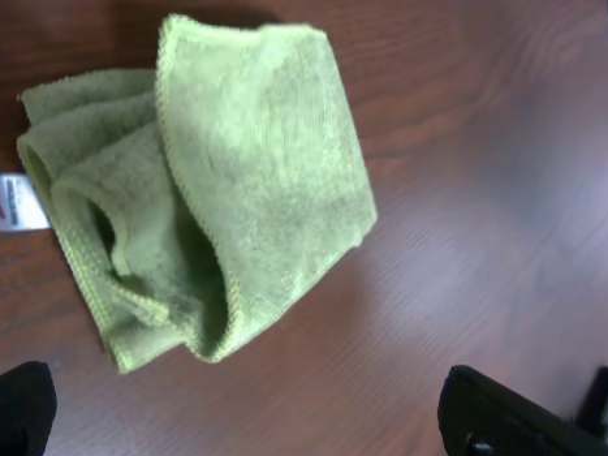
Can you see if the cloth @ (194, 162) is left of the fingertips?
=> Yes
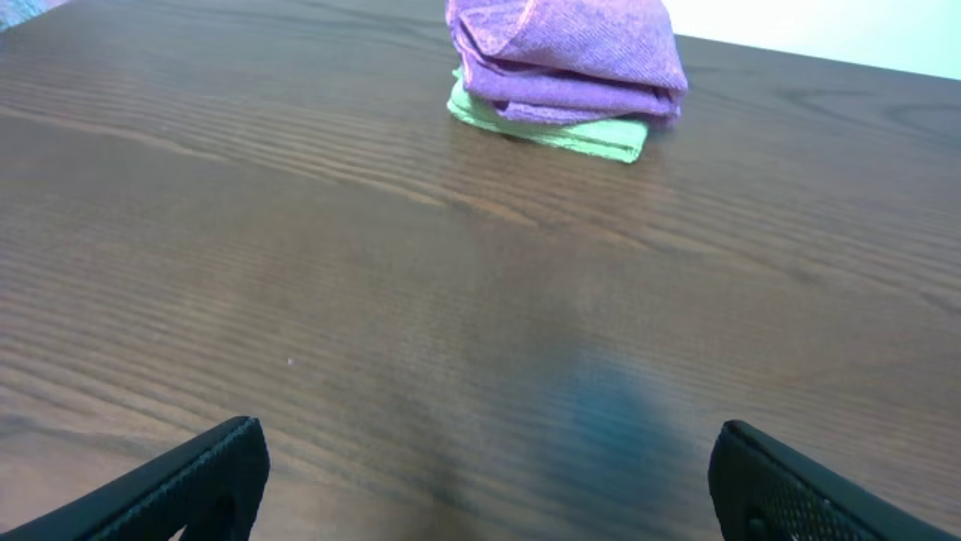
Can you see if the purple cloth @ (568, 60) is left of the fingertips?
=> No
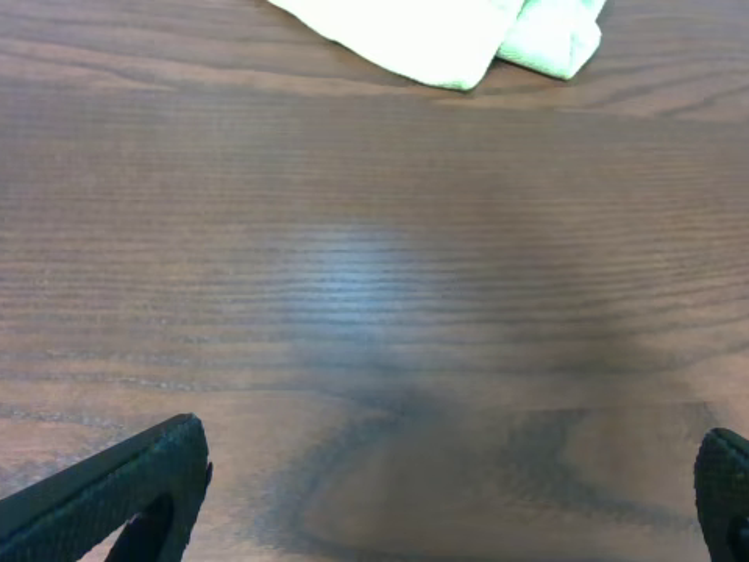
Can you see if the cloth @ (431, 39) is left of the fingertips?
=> Yes
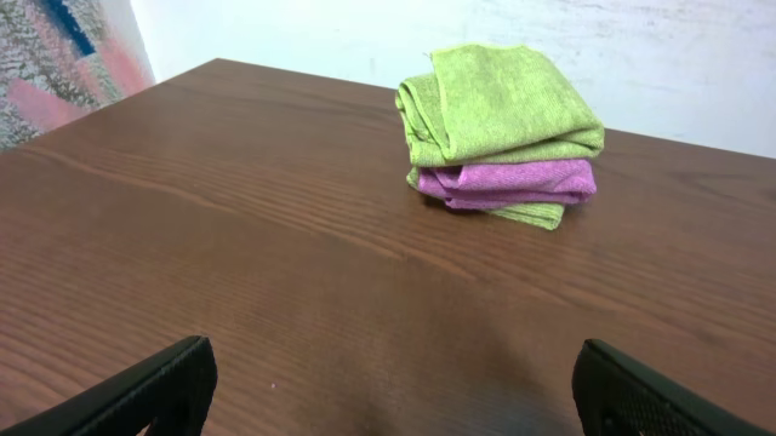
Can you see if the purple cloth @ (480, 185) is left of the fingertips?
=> No
